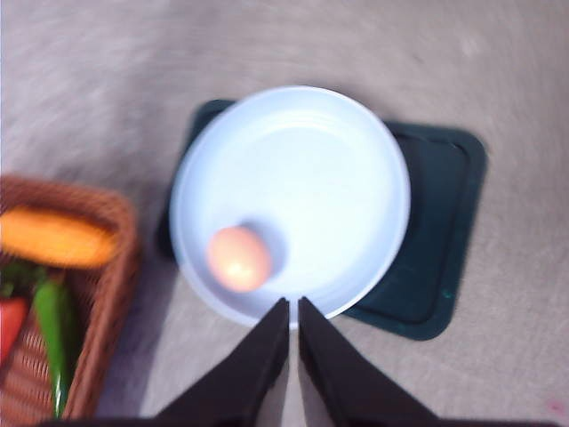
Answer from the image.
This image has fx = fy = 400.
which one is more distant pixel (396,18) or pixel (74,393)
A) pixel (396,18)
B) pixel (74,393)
A) pixel (396,18)

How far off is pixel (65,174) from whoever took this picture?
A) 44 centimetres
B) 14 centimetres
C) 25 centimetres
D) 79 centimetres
A) 44 centimetres

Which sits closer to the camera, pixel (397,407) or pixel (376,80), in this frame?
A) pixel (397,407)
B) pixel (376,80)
A) pixel (397,407)

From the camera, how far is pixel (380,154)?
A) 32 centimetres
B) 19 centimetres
A) 32 centimetres

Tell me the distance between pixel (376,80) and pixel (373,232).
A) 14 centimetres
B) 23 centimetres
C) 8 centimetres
A) 14 centimetres

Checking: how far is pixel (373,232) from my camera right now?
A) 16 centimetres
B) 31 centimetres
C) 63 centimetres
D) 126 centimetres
B) 31 centimetres

